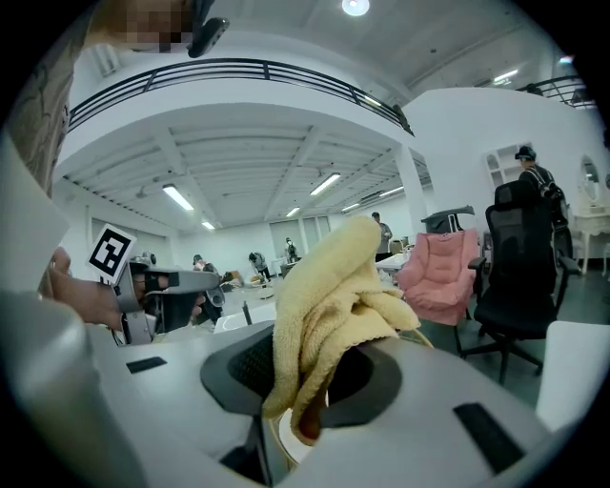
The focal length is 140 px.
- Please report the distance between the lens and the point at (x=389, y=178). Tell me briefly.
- That's 14.5 feet.
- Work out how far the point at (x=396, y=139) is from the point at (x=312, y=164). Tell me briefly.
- Estimated: 5.6 feet.
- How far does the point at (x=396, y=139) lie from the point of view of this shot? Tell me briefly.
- The camera is 6.1 feet from the point at (x=396, y=139).
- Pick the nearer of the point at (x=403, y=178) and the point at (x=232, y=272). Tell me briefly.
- Should be the point at (x=403, y=178).
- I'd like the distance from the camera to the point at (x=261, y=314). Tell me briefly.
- Somewhere near 3.8 feet.
